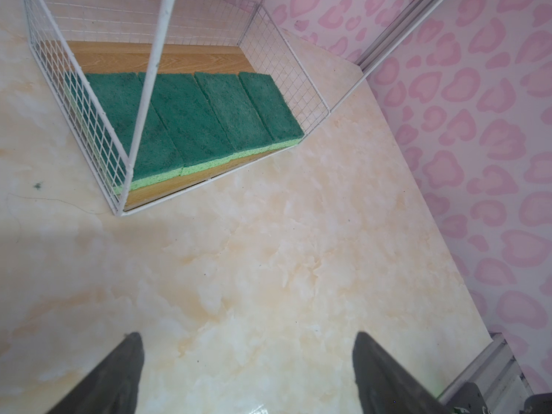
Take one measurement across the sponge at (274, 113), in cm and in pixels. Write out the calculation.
Physical size ≈ 11.8 cm
Opposite edges: (254, 73), (291, 145)
Apparent size = √((291 − 254)² + (145 − 73)²) = 81 px
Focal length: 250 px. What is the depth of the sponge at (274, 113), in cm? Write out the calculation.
Distance = focal length × physical size / apparent size = 250 × 11.8 / 81 = 36.4 cm
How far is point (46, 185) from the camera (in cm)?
21.7
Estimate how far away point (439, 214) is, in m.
0.627
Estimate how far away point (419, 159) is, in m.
0.663
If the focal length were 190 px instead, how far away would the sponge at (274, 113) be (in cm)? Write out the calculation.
Distance = focal length × physical size / apparent size = 190 × 11.8 / 81 = 27.7 cm
